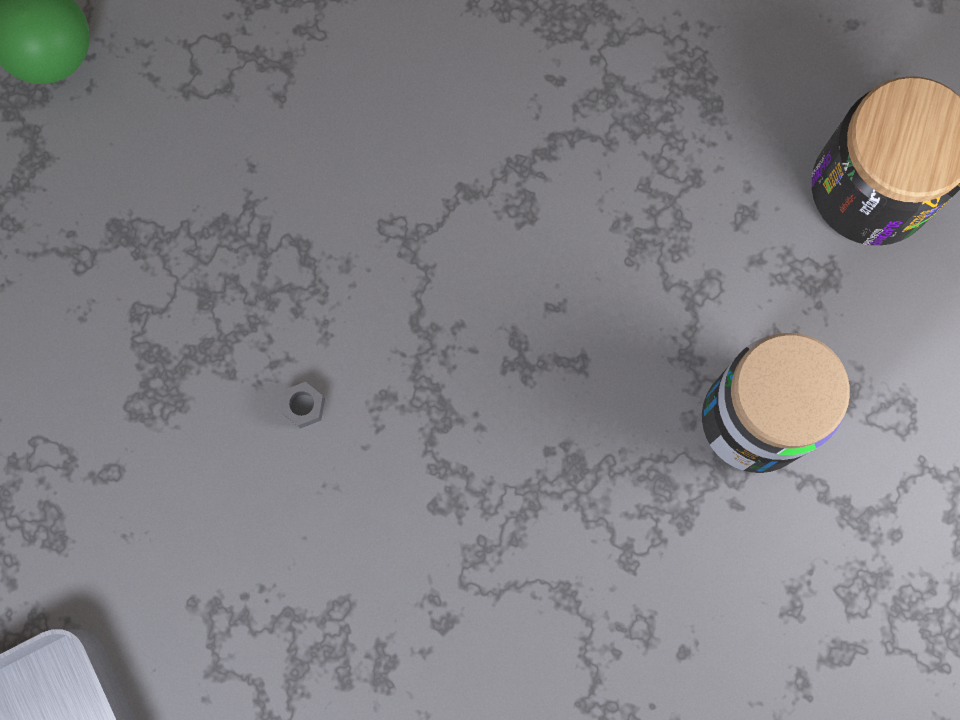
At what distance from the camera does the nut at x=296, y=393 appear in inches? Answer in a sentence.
From the viewpoint of this photo, the nut at x=296, y=393 is 35.5 inches away.
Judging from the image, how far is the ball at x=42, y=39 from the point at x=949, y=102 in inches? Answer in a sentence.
In the real scene, the ball at x=42, y=39 and the point at x=949, y=102 are separated by 22.9 inches, point to point.
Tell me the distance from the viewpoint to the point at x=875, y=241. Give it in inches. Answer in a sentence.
The distance from the camera to the point at x=875, y=241 is 36.0 inches.
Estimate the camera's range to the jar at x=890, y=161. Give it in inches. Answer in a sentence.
From the lens, the jar at x=890, y=161 is about 32.8 inches away.
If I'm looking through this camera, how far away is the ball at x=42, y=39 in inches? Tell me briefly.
The scene depth at the ball at x=42, y=39 is 35.5 inches.
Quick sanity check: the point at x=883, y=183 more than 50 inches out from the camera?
no
